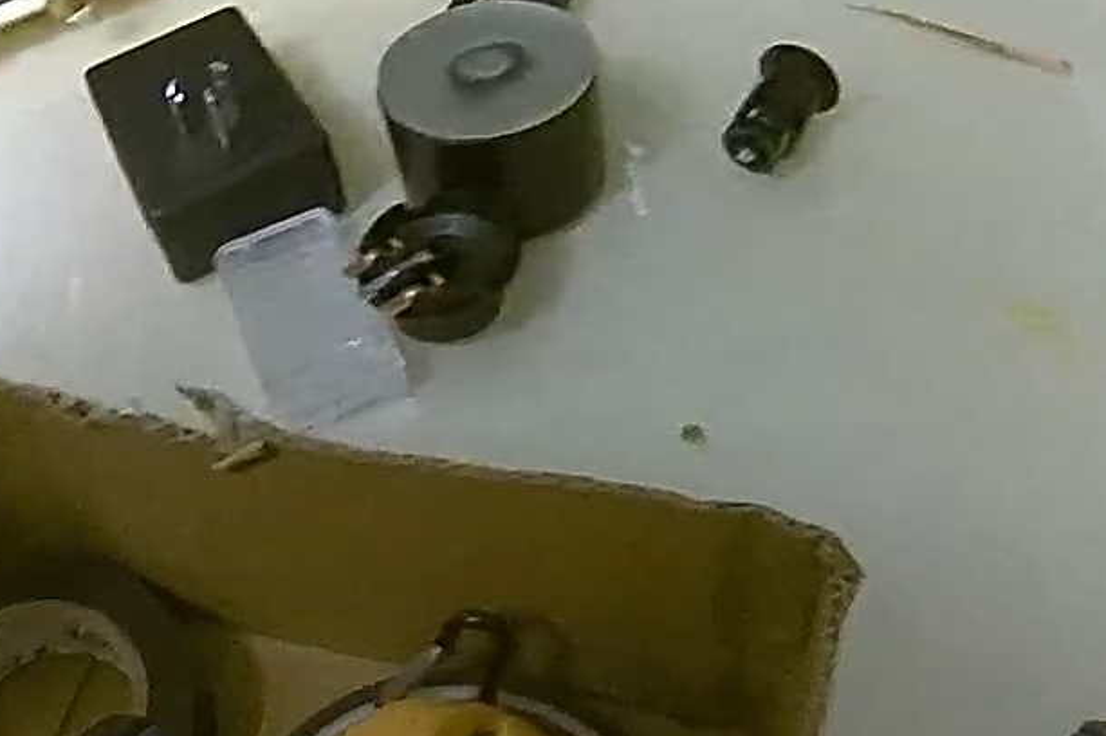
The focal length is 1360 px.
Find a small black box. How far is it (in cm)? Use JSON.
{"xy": [221, 148], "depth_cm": 34.9}
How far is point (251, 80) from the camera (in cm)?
36.9
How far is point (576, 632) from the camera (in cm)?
23.8
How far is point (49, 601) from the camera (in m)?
0.263
